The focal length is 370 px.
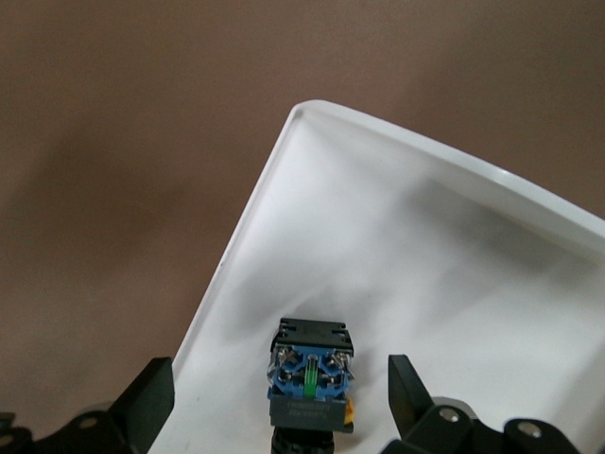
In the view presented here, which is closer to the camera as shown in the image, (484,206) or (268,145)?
(484,206)

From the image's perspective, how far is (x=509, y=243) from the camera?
17.3cm

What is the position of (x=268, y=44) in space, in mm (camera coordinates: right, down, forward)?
(-35, -179, 355)

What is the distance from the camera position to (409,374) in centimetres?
12.9

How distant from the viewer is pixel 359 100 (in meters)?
0.37

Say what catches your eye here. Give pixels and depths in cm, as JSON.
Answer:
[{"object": "button", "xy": [312, 384], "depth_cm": 15.6}]

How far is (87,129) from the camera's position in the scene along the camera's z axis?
0.37m

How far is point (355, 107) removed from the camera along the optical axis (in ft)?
1.20

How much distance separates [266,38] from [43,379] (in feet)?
1.46

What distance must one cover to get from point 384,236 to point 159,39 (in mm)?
314

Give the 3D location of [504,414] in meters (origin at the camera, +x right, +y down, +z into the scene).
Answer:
(0.104, 0.097, 0.189)

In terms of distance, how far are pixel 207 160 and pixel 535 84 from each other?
0.34 m

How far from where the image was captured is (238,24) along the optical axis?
0.35 metres

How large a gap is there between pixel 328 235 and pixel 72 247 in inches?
13.17

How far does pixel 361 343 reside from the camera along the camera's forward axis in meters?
0.18

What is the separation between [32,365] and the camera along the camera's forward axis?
0.41 meters

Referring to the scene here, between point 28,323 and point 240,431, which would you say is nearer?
point 240,431

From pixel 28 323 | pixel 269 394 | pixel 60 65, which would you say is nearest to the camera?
pixel 269 394
